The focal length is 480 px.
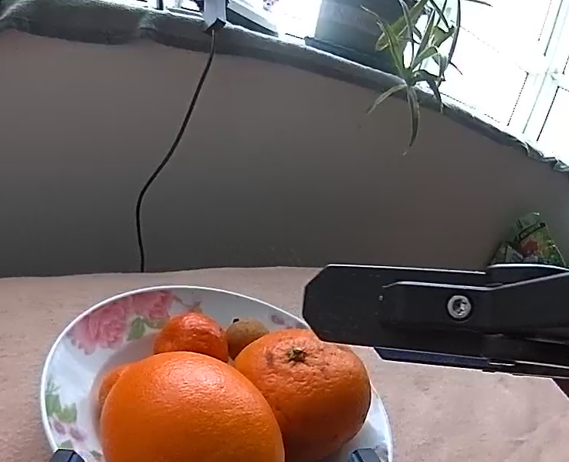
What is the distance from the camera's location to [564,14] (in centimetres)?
171.5

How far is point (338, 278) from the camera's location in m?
0.114

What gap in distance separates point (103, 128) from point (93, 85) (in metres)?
0.043

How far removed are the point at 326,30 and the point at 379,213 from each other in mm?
260

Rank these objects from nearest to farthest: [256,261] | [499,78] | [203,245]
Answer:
[203,245], [256,261], [499,78]

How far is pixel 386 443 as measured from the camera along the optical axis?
0.222 m

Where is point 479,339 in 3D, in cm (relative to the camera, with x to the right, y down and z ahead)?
(4.3, 2.2, 9.6)

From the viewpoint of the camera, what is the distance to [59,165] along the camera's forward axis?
0.402 meters

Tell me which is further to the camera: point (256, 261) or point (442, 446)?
point (256, 261)

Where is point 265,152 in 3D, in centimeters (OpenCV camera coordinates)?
(-1.9, -8.6, 51.6)

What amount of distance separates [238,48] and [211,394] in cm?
38.4

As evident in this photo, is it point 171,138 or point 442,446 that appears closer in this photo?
point 442,446

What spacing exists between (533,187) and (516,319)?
87.1 cm

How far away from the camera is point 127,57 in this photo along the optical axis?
397 millimetres

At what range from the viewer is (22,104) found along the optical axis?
36.2cm

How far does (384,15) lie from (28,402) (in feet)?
1.791

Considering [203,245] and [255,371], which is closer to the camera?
[255,371]

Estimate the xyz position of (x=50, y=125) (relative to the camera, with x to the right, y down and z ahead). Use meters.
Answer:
(-0.203, -0.104, 0.383)

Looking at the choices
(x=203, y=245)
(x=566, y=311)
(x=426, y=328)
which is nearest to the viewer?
(x=566, y=311)

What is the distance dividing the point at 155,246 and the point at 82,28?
24.0cm

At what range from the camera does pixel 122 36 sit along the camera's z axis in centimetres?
38.6

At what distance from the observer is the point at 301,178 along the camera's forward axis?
55.7 centimetres

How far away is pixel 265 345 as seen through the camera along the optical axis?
0.222m
